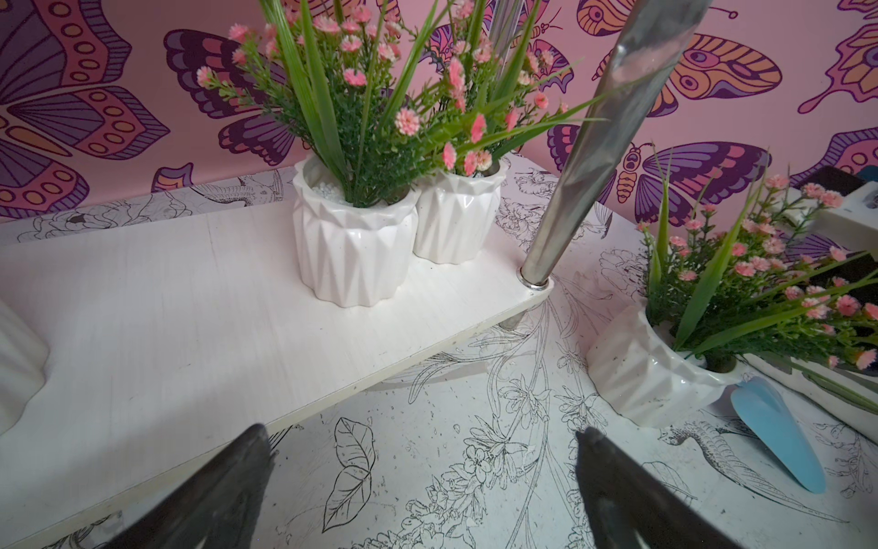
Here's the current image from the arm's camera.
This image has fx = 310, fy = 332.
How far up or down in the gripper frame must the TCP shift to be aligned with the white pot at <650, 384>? You'd move 10.5 centimetres down.
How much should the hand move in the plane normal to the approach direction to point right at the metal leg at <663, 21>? The gripper should go 13.0 centimetres right and 12.4 centimetres up.
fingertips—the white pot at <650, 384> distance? approx 24.5 centimetres
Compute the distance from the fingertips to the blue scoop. roughly 37.8 centimetres
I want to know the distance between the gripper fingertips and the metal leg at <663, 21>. My estimate: 23.0 centimetres.
